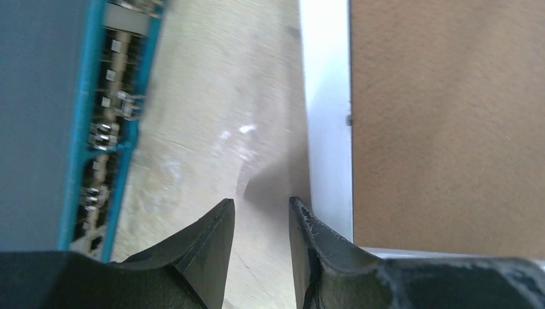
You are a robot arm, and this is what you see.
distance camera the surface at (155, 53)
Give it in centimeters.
approximately 15.1 centimeters
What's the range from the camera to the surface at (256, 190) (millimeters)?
approximately 156 millimeters
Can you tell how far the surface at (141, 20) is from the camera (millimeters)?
approximately 132 millimeters
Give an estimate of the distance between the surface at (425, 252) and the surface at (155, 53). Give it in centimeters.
approximately 17.7 centimeters
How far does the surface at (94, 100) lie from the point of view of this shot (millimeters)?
approximately 126 millimeters
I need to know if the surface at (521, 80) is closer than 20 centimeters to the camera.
yep
